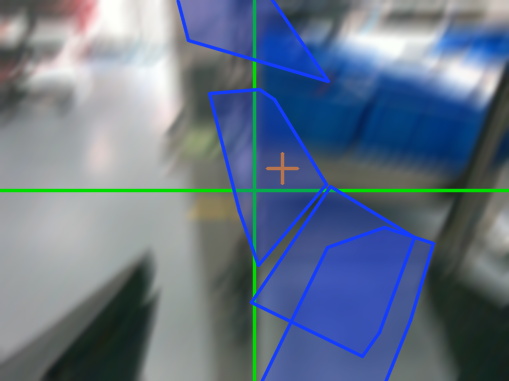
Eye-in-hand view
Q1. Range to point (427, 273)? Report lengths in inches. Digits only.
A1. 3.8

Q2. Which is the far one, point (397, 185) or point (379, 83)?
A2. point (379, 83)

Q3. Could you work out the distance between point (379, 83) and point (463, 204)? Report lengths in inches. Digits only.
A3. 20.3

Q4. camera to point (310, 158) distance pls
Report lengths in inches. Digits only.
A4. 32.8

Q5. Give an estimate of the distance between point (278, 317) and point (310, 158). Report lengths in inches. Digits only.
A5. 15.9

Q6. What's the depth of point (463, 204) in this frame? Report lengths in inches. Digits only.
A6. 32.7

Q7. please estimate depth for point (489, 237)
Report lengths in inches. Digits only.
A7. 29.4

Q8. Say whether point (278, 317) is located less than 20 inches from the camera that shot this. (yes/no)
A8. no

